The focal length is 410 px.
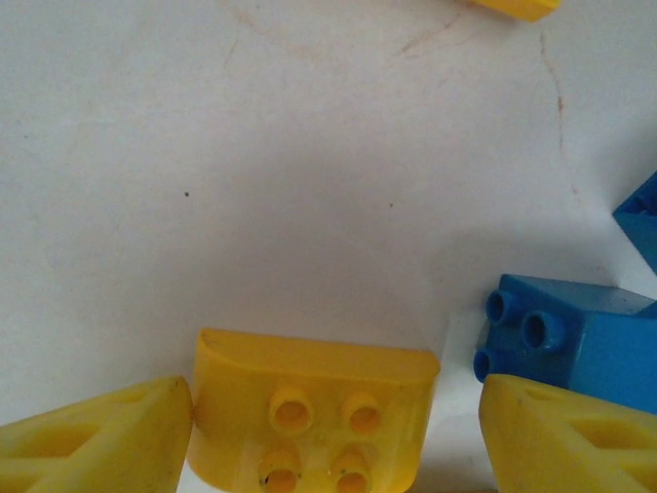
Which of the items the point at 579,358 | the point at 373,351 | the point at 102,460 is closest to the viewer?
the point at 102,460

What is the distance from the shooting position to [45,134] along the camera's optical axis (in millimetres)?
89

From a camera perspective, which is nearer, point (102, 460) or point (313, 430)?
point (102, 460)

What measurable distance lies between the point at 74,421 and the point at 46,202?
50 millimetres

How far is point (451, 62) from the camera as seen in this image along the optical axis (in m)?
0.098

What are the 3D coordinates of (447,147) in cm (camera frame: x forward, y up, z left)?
(10.2, 2.5, -3.0)

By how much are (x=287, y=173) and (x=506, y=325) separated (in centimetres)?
6.7

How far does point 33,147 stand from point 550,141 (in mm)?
126

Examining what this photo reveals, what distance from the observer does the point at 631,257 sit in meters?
0.115

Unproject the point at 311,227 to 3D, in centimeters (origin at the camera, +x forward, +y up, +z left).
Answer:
(10.1, 0.5, 0.4)

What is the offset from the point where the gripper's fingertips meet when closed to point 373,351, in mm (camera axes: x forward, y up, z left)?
(10, 8, -10)

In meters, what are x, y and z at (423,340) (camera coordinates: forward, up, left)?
(0.111, -0.026, -0.026)

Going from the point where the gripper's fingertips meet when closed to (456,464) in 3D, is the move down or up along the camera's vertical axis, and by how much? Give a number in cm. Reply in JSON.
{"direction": "down", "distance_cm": 3.0}

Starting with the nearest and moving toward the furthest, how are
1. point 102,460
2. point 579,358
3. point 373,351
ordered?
point 102,460, point 579,358, point 373,351

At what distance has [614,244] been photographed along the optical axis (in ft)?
0.372

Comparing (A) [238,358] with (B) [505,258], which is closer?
(A) [238,358]

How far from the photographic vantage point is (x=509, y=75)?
0.331 feet

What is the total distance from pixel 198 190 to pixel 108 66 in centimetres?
3.3

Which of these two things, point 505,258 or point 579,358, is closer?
point 579,358

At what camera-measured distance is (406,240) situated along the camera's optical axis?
105mm

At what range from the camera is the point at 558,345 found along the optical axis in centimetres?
8.6

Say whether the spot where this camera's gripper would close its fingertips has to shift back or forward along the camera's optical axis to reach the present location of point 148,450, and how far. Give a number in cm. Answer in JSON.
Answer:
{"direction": "back", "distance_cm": 1.9}

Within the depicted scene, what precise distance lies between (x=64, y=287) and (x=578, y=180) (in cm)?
13.4

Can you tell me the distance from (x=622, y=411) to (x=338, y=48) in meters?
0.094

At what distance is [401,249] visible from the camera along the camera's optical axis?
10.5 centimetres

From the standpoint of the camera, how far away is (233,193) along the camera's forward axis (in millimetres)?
97

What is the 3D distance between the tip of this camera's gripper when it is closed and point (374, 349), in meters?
0.017
